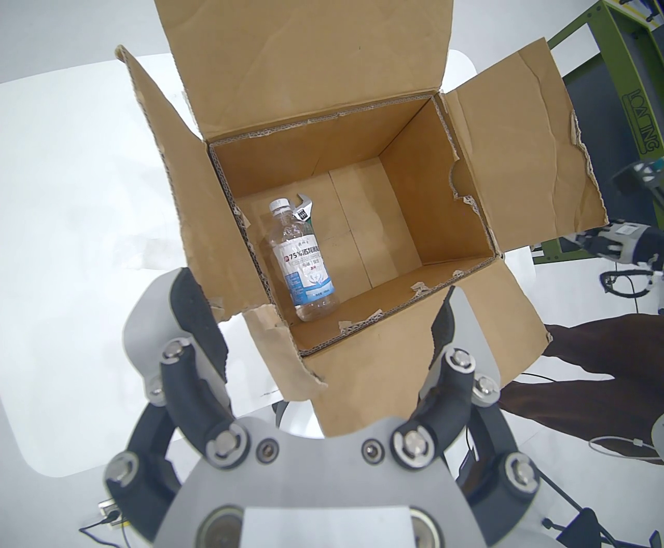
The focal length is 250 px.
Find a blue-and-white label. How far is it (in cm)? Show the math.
Position in the image: (301, 261)
Endpoints: (292, 239), (315, 300)
Span in the image = √((315 − 292)² + (300 − 239)²) = 65 px
Real span ≈ 9.1 cm
Depth = focal length × real span / span in the image = 250 × 9.1 / 65 = 35.0 cm
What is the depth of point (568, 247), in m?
0.807
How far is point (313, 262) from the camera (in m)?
0.353
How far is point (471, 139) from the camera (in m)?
0.309
